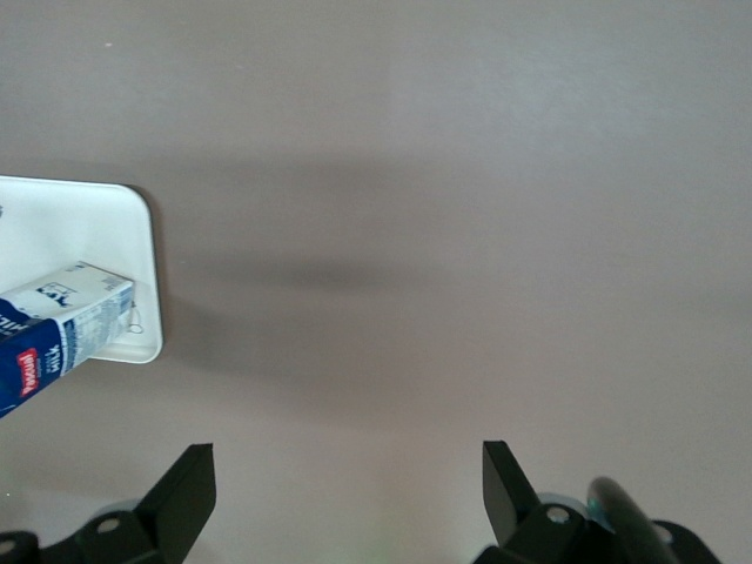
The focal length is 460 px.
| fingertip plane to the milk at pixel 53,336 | 266 mm |
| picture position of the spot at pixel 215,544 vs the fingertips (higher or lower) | lower |
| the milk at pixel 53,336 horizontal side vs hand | left |
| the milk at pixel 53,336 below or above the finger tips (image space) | above |
